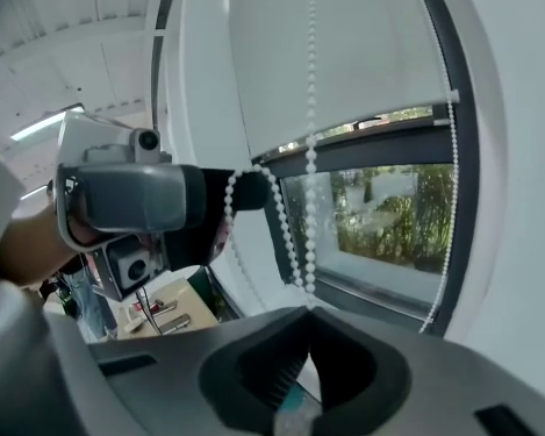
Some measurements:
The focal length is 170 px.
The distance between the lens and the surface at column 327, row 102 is 15 in.
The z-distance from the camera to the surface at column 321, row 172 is 21 in.
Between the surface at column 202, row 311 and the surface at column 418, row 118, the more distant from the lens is the surface at column 202, row 311.
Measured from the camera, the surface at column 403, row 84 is 9 in away.
